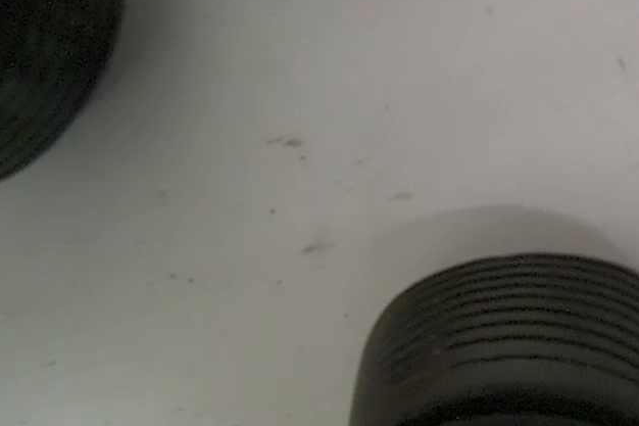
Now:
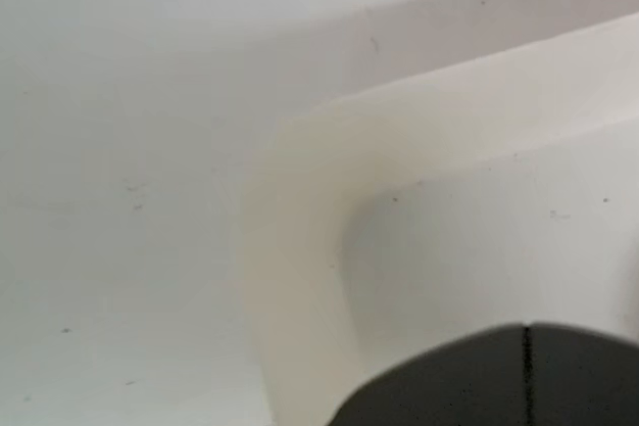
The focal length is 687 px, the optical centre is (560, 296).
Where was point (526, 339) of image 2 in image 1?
moved
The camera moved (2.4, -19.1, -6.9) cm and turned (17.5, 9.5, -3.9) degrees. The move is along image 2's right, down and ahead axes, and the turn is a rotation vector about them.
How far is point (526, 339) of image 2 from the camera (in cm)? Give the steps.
In image 1: it moved, so can't triangulate
Depth by eye ≈ 8.1 cm
